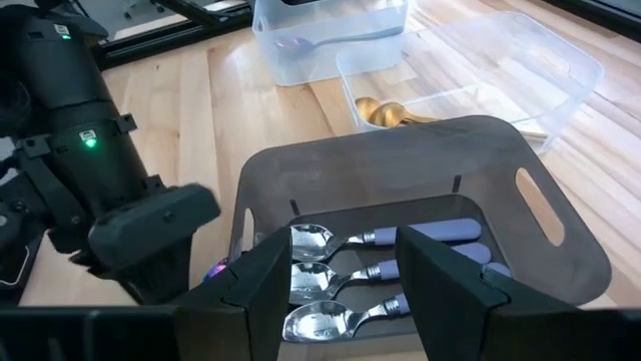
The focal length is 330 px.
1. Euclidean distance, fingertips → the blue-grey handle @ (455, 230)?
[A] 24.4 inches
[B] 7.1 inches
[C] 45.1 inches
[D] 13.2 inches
B
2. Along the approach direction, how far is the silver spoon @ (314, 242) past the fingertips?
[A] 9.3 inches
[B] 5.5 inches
B
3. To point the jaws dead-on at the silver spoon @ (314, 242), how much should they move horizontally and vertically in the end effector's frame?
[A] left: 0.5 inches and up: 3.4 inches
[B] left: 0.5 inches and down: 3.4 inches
B
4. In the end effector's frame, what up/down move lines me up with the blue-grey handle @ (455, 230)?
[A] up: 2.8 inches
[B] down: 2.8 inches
B
